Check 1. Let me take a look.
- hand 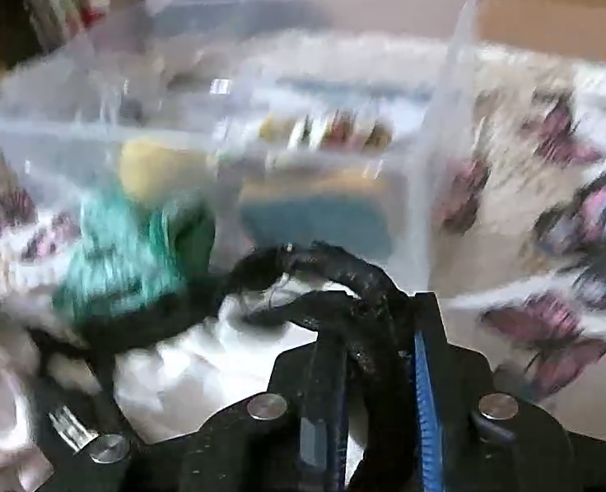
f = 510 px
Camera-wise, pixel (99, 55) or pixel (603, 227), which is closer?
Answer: Pixel (603, 227).
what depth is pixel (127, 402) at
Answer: 18.3 cm.
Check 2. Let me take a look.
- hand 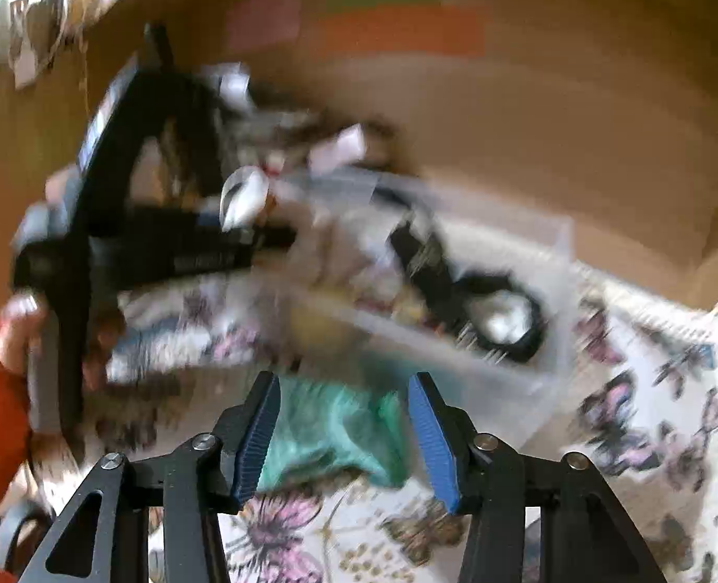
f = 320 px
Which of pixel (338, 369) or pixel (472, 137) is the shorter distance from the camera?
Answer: Pixel (338, 369).
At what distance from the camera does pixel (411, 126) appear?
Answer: 33.9 cm.
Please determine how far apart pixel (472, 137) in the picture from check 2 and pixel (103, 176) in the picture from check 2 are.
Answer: 34.0 cm.
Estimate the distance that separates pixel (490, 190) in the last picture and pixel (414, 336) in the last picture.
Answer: 27.1 cm.
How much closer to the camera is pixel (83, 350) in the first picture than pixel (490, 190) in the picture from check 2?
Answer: 14.7 cm.
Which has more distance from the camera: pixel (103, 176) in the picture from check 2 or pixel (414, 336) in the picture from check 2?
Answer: Pixel (414, 336) in the picture from check 2.
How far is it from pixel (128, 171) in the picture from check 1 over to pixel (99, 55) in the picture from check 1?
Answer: 15.7 cm.
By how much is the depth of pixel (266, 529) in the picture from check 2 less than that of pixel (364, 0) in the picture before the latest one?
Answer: 14.1 cm.
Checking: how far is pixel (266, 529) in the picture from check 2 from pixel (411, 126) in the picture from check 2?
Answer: 39.7 cm.
